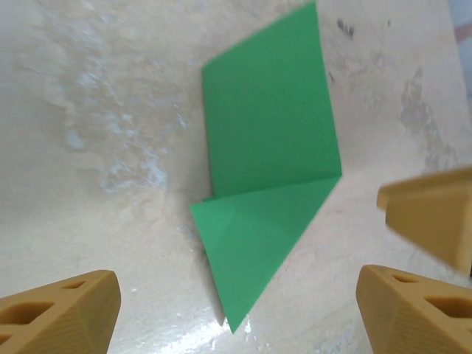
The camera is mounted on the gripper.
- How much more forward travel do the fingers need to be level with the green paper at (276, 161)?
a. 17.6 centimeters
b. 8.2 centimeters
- b. 8.2 centimeters
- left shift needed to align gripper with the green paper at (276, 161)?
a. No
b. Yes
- a. No
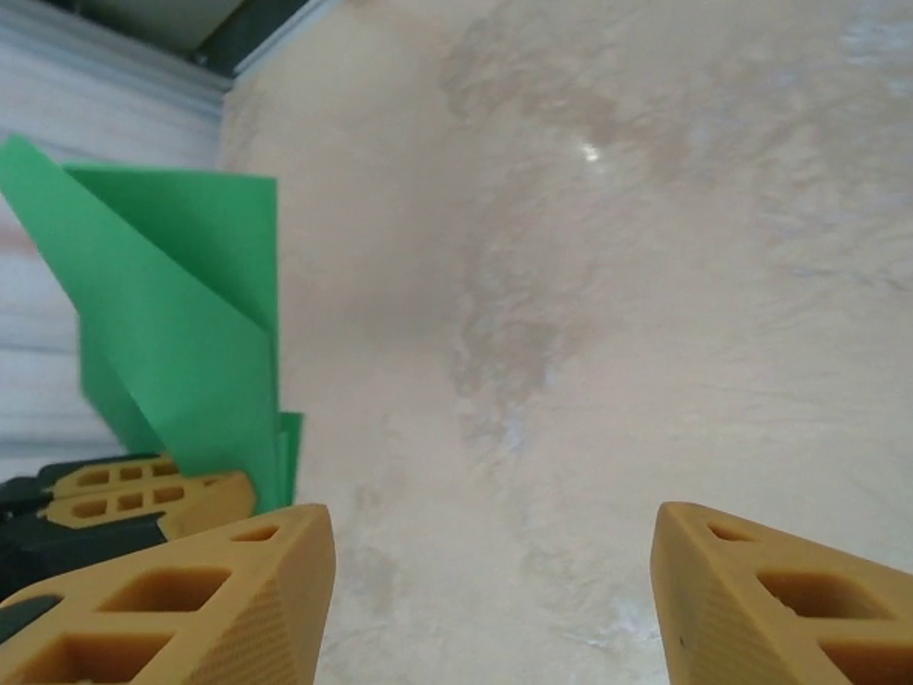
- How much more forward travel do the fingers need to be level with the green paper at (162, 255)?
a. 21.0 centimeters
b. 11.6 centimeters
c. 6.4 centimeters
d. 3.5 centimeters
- b. 11.6 centimeters
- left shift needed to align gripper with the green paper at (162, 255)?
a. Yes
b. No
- a. Yes
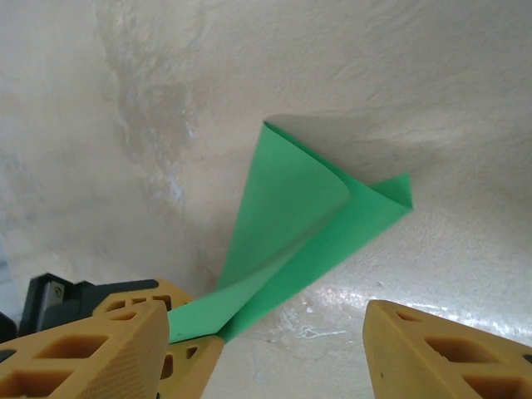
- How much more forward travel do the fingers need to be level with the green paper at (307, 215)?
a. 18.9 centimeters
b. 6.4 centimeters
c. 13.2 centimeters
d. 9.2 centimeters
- b. 6.4 centimeters
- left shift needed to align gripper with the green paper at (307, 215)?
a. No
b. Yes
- a. No
